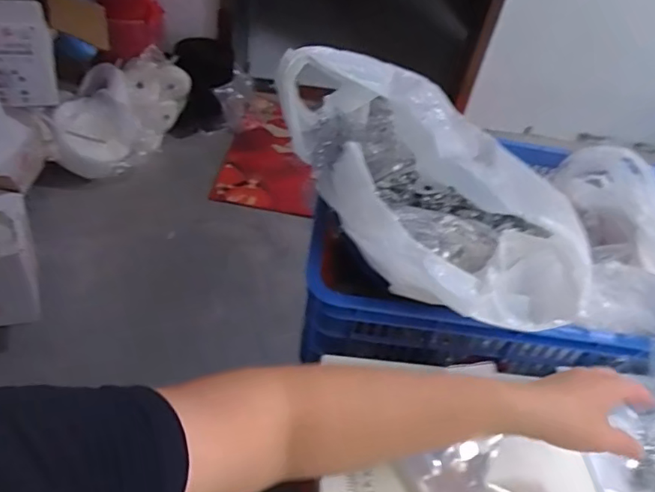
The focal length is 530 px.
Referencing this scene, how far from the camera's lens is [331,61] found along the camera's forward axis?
604mm

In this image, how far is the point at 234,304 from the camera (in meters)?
1.745

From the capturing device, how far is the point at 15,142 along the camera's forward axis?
1.413 metres

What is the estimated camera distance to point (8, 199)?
48.67 inches

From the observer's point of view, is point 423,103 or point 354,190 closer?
point 354,190

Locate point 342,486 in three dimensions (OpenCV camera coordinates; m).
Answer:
(0.013, 0.220, 0.482)

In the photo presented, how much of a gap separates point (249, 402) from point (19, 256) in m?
0.999

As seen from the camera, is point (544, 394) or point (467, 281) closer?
point (544, 394)

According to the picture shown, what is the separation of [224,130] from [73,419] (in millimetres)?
1947

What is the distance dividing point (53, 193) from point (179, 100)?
0.554m

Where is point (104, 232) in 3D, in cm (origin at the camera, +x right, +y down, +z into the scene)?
(-69.0, -4.3, 162.7)

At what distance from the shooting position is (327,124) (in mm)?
673

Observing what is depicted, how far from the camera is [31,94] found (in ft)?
4.518

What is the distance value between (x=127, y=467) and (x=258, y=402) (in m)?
0.105

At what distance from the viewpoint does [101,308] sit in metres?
1.677

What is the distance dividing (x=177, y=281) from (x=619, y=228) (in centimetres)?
129.7

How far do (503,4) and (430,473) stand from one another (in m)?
2.140

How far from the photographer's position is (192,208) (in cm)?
187.8

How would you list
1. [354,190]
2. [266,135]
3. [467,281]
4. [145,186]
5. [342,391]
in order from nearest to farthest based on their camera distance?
[342,391] → [467,281] → [354,190] → [145,186] → [266,135]

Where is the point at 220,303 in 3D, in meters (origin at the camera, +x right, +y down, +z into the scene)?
(-0.354, 0.190, 1.743)

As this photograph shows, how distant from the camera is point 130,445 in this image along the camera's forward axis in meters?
0.289

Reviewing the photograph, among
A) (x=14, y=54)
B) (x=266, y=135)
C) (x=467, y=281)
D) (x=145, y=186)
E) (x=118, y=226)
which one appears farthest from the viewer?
(x=266, y=135)

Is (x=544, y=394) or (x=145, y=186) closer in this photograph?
(x=544, y=394)
